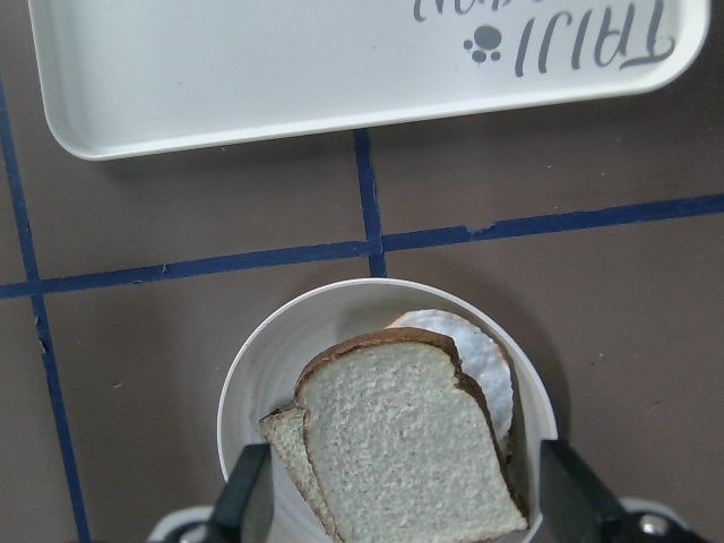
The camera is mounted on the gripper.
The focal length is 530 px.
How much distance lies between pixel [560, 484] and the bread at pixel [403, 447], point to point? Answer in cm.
about 14.7 centimetres
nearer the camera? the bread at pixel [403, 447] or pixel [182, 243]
the bread at pixel [403, 447]
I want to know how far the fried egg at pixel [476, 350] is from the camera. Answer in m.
about 0.285 metres
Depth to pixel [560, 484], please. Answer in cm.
about 13.3 centimetres
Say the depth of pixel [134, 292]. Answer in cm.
about 34.2 centimetres
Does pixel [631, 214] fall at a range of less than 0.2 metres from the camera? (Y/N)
N
